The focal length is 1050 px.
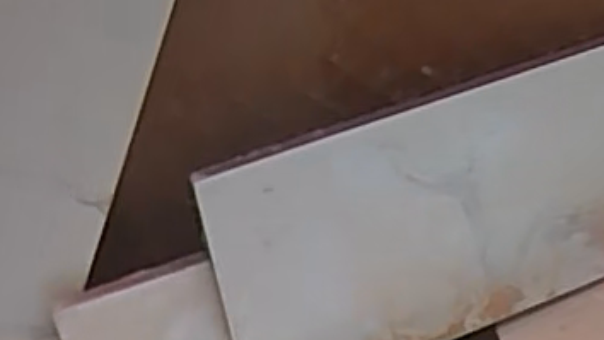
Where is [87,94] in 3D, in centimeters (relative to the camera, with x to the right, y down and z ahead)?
(-8.8, -3.1, 44.2)

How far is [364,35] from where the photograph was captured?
493 mm

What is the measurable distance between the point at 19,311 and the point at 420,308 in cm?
20.9

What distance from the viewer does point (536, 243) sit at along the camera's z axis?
579 millimetres

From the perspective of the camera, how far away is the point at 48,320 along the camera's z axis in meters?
0.511

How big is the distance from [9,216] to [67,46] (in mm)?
88

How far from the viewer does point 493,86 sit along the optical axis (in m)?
0.506

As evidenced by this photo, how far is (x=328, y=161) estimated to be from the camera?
0.493 meters

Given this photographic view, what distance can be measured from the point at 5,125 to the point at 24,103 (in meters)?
0.012

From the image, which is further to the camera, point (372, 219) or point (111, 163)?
point (372, 219)

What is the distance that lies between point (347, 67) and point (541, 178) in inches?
5.04

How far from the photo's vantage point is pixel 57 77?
428 mm

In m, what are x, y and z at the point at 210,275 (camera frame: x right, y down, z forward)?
(-0.044, 0.052, 0.517)

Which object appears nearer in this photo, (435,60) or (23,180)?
(23,180)

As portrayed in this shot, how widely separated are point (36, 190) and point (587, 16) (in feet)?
0.911

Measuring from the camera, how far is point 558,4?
20.32 inches

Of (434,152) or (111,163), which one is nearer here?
(111,163)

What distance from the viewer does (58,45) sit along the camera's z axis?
1.373 ft

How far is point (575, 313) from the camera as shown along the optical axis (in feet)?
2.015

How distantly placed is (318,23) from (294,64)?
0.024 m

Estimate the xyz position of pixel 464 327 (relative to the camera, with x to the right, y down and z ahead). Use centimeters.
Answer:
(9.2, 8.9, 59.0)
